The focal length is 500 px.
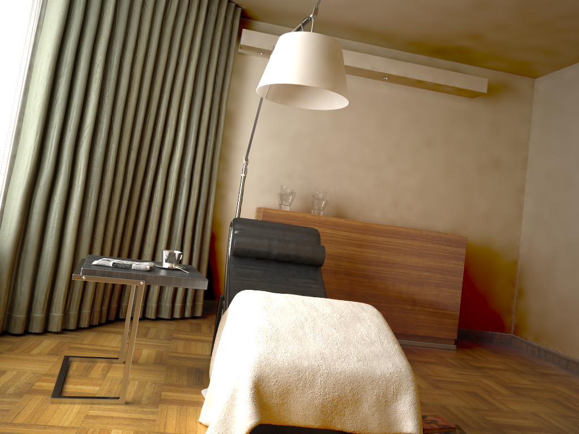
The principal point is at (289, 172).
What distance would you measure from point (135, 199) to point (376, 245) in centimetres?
182

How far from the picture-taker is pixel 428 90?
4.53 metres

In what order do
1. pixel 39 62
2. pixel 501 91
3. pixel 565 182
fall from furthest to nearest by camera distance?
pixel 501 91
pixel 565 182
pixel 39 62

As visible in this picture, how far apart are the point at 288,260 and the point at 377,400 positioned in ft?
4.63

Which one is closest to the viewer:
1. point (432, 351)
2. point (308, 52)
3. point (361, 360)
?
point (361, 360)

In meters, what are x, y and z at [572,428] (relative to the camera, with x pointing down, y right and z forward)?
(1.27, 1.40, 2.48)

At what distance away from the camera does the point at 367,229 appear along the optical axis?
12.7 ft

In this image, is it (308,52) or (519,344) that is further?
(519,344)

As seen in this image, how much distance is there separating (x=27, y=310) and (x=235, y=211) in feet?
5.72

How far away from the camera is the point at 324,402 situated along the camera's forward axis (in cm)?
159

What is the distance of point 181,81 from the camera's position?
358 cm

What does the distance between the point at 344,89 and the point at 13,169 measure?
183cm

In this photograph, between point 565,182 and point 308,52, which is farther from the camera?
point 565,182

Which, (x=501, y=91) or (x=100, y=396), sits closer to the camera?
(x=100, y=396)

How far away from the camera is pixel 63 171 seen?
285 cm

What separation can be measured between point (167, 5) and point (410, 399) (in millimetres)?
2911

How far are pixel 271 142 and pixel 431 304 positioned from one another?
1.83 m

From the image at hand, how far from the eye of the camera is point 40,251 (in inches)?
111

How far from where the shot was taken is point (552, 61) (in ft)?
13.9

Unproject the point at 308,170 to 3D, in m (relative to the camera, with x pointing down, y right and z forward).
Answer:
(-0.01, 0.16, 4.27)

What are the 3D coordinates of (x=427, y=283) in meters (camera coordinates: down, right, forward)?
(0.88, 1.09, 3.92)

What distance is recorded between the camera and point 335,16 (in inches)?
156

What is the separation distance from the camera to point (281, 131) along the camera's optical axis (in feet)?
13.9
